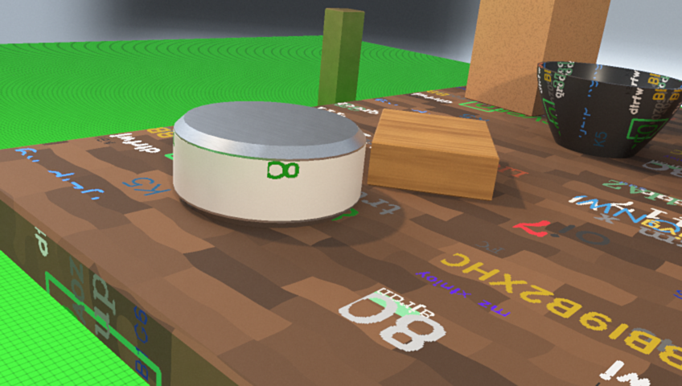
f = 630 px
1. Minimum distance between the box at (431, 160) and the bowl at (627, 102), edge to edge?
6.1 centimetres
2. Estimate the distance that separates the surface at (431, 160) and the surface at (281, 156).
9.3 centimetres
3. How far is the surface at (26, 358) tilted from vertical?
90°
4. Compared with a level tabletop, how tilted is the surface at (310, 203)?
90°
